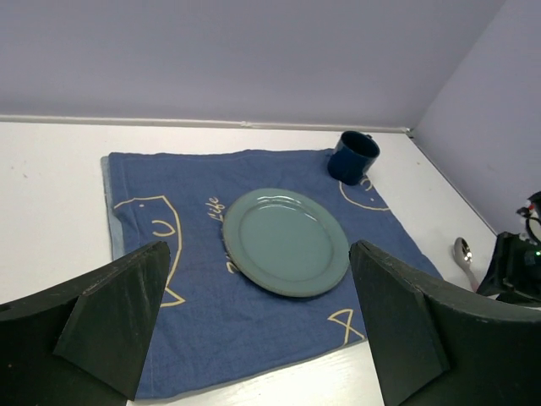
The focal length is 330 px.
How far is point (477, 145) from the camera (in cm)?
84.7
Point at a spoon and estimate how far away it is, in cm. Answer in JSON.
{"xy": [462, 255], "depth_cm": 65.0}
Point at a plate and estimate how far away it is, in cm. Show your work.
Location: (286, 243)
Endpoints: (226, 213), (345, 272)
Apparent span = √((345 - 226)² + (272 - 213)²) = 133 px
Real span ≈ 21.7 cm
Distance = focal length × real span / apparent span = 330 × 21.7 / 133 = 53.8 cm
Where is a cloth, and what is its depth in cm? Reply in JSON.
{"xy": [224, 330], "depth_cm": 42.8}
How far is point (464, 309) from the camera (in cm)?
6.8
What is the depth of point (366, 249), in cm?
12.9
